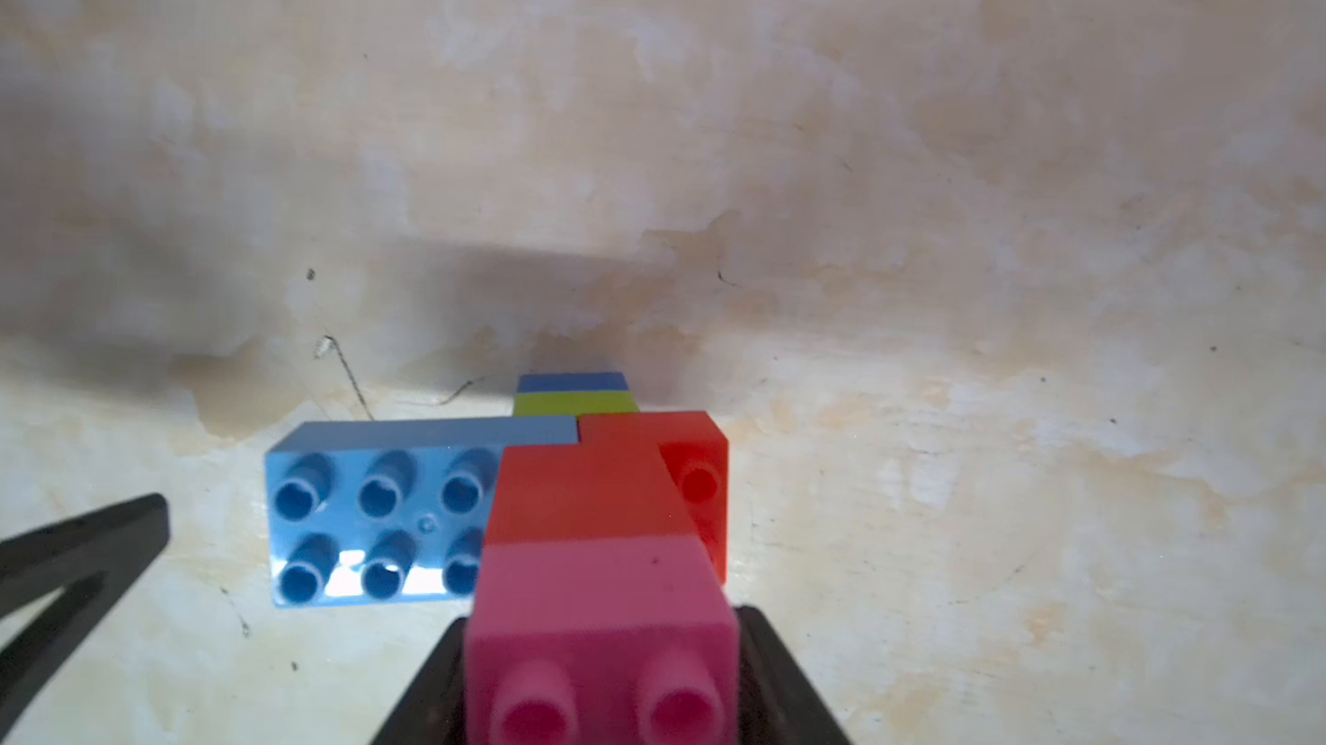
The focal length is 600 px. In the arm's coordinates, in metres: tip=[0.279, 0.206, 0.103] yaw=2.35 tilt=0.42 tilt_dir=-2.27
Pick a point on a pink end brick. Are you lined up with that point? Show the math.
Pink end brick: at (597, 722)
Spot straight below the gripper: (609, 649)
Offset right in the image ≈ -0.001 m
Offset up in the image ≈ 0.004 m
Image right, in the arm's axes = (cos(yaw), sin(yaw)) = (cos(2.35), sin(2.35)) = (-0.703, 0.711)
Image up, in the arm's axes = (-sin(yaw), cos(yaw)) = (-0.711, -0.703)
Move = offset right * image right + offset up * image up = -0.001 * (-0.703, 0.711) + 0.004 * (-0.711, -0.703) = (-0.002, -0.004) m
Goal = tip + move = (0.279, 0.206) + (-0.002, -0.004) = (0.277, 0.202) m
Length of the move = sqrt((-0.002)^2 + (-0.004)^2) = 0.004 m
Lined up (within 0.02 m)? 0.004 < 0.02, so yes
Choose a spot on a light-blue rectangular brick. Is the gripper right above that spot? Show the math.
Light-blue rectangular brick: at (380, 526)
Spot straight below the gripper: (609, 649)
Offset right in the image ≈ -0.050 m
Offset up in the image ≈ 0.005 m
Image right, in the arm's axes = (cos(yaw), sin(yaw)) = (cos(2.35), sin(2.35)) = (-0.703, 0.711)
Image up, in the arm's axes = (-sin(yaw), cos(yaw)) = (-0.711, -0.703)
Move = offset right * image right + offset up * image up = -0.050 * (-0.703, 0.711) + 0.005 * (-0.711, -0.703) = (0.032, -0.039) m
Goal = tip + move = (0.279, 0.206) + (0.032, -0.039) = (0.311, 0.167) m
Length of the move = sqrt(0.032^2 + (-0.039)^2) = 0.050 m
Lined up (within 0.02 m)? 0.050 >= 0.02, so no
